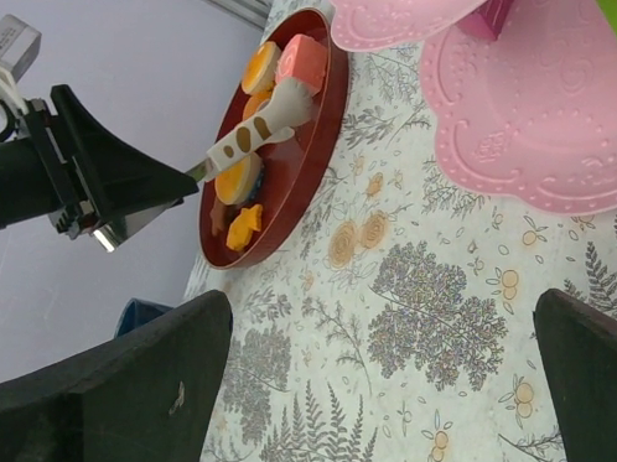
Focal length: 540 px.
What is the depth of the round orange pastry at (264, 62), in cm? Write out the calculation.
Actual size ≈ 6.5 cm
Edges: (254, 93), (271, 41)
Apparent size = √((271 - 254)² + (93 - 41)²) = 55 px
Depth = focal length × actual size / apparent size = 540 × 6.5 / 55 = 63.8 cm
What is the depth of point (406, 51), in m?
0.44
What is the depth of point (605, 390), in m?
0.10
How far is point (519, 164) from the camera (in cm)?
29.2
